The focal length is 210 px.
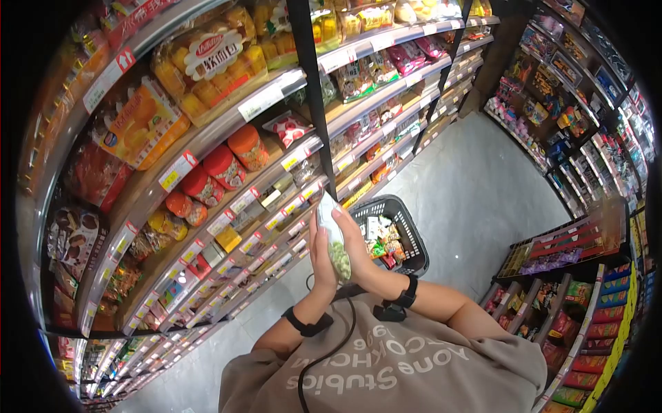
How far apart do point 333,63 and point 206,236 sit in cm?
74.2

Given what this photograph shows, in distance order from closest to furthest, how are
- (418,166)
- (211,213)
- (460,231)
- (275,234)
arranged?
(211,213) < (275,234) < (460,231) < (418,166)

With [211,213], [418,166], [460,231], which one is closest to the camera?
[211,213]

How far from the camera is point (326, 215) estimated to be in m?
0.391

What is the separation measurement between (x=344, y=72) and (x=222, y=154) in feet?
1.448

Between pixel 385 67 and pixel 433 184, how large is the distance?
1347 millimetres

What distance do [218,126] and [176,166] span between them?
0.118m

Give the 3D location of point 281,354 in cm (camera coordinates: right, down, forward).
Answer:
(-12.0, 30.2, 35.8)

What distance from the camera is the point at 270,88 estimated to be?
371 mm

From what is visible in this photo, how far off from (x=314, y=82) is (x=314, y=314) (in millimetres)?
515

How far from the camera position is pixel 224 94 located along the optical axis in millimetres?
318

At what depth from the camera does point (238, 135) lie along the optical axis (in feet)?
1.551

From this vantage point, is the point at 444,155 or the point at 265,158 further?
the point at 444,155

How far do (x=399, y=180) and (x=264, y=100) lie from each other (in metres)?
1.535

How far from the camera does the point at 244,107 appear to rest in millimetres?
361

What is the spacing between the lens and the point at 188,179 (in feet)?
1.455

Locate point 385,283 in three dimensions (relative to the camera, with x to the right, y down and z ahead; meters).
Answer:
(0.084, 0.133, 0.367)

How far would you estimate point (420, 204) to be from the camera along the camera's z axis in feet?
5.593

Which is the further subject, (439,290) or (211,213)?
(211,213)

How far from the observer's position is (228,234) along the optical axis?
2.399 feet

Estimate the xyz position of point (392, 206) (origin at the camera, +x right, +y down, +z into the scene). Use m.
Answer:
(0.338, -0.025, 1.338)

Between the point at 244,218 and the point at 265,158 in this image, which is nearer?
the point at 265,158

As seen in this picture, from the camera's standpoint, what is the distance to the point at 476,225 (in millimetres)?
1625
